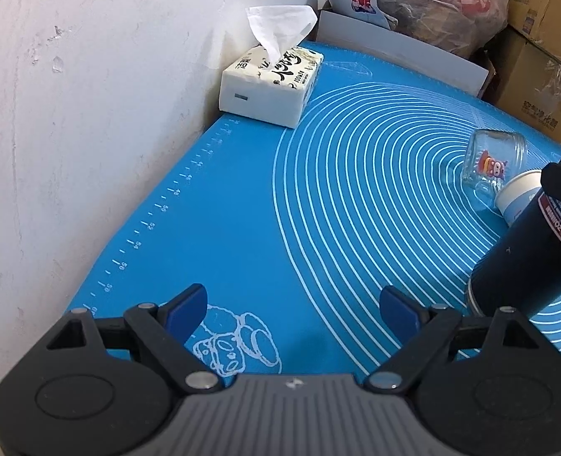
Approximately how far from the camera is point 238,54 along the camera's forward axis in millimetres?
320

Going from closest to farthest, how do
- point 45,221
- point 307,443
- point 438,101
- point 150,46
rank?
point 307,443 < point 45,221 < point 150,46 < point 438,101

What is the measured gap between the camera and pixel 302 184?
262 mm

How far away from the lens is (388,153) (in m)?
0.311

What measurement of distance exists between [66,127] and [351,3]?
53.8 centimetres

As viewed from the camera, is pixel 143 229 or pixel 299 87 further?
pixel 299 87

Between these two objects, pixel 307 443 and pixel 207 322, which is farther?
pixel 207 322

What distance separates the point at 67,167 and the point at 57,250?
0.189ft

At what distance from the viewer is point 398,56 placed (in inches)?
19.85

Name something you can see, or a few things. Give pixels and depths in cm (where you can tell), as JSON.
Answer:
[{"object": "blue-and-white paper cup", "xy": [520, 197], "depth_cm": 22.5}, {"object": "glass jar", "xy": [493, 167]}, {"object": "tumbler", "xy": [545, 251], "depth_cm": 12.9}, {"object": "tissue box", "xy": [271, 83], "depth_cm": 27.8}]

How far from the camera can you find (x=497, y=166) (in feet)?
0.782

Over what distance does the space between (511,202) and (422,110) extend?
220mm

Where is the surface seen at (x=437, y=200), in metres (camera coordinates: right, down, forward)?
(0.151, -0.025, 0.274)

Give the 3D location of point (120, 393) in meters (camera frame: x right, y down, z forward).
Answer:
(-0.034, 0.035, 0.053)

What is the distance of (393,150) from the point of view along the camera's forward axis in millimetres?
316

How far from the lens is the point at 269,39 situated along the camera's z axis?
0.929ft

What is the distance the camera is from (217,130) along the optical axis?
29.7cm

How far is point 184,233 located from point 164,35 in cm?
15.4
